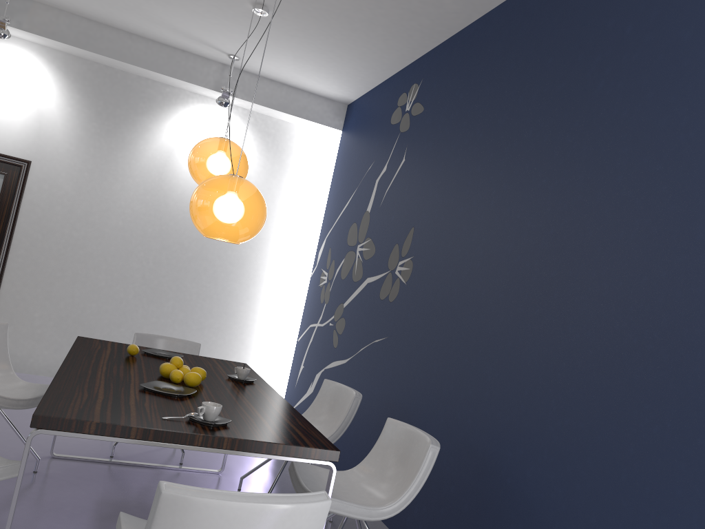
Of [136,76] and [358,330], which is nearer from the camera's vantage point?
[358,330]

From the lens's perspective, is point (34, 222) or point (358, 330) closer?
point (358, 330)

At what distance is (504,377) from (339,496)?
102cm

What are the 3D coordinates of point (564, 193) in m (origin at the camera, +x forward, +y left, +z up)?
(3.01, -1.05, 0.35)

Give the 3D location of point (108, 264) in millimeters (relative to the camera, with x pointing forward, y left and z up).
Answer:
(6283, 2511, 4)

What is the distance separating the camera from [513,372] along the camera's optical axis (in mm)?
3077

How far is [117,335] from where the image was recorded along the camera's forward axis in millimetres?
6324

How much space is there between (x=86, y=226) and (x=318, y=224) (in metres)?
2.46

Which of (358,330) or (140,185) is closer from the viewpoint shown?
(358,330)

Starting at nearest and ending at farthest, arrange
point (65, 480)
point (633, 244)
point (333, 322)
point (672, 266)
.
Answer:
point (672, 266) < point (633, 244) < point (65, 480) < point (333, 322)

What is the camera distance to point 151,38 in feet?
19.9

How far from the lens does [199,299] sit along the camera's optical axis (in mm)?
6605

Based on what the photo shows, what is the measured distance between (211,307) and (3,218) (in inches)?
86.6

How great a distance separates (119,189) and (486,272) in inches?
170

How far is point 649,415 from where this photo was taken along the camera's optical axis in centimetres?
228

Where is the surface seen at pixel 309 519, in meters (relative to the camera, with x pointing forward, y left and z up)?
(1.73, 0.12, -0.72)

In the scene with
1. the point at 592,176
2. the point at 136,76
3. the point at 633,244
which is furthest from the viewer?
the point at 136,76

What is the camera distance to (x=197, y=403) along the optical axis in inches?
108

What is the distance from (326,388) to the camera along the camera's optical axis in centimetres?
424

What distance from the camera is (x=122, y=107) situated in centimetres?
630

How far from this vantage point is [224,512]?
1.60 m

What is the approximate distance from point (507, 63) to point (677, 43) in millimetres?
1343

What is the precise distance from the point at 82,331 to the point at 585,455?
17.1ft
